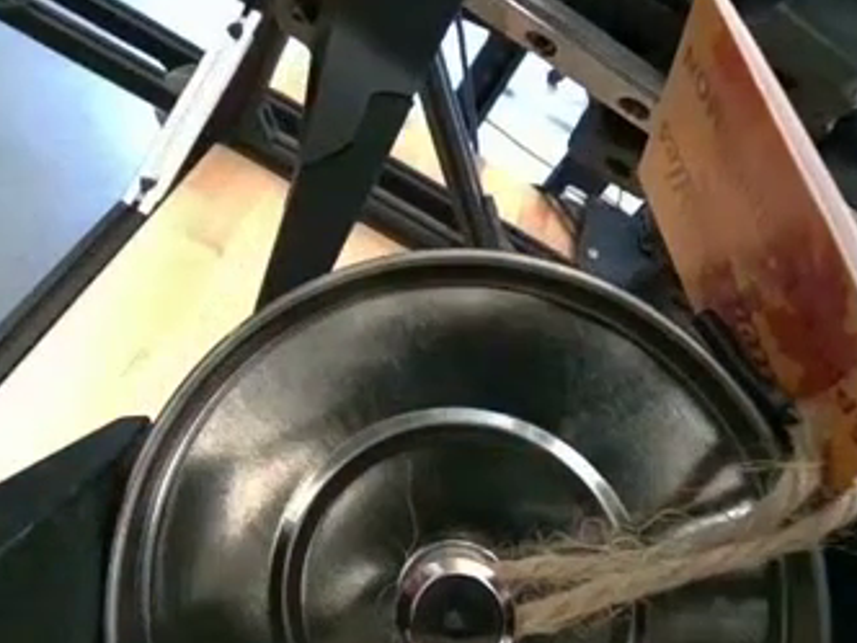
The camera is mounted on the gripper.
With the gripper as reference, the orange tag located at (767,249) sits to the right.
